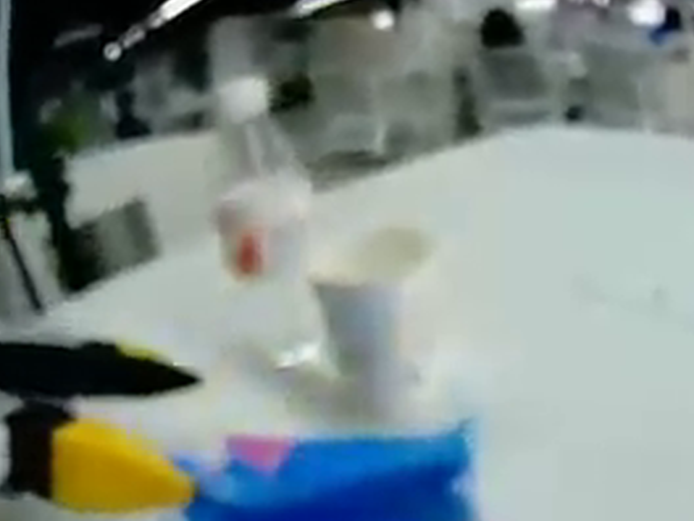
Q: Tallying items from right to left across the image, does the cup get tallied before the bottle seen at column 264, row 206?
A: yes
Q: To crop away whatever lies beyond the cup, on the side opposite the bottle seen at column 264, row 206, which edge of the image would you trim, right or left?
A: right
